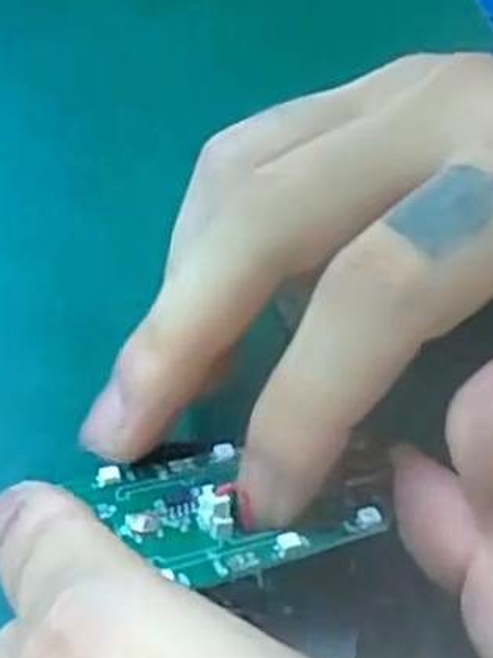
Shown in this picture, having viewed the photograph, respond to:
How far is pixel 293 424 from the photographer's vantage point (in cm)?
15.5

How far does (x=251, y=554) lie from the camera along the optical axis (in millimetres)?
156

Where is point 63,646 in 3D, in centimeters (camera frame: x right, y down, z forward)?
(-2.0, 3.5, 10.8)

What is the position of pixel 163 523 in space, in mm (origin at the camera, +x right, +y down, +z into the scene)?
(-14, 32, 162)

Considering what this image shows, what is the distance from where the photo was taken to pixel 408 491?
16.7cm

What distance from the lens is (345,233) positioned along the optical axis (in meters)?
0.164

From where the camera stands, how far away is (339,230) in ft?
0.537

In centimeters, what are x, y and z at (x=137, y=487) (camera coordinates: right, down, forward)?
(-1.9, 2.7, 16.9)

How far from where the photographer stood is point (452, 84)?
0.166 metres

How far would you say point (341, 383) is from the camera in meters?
0.151

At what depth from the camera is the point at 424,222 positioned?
150 mm

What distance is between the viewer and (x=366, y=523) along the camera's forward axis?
0.537 ft
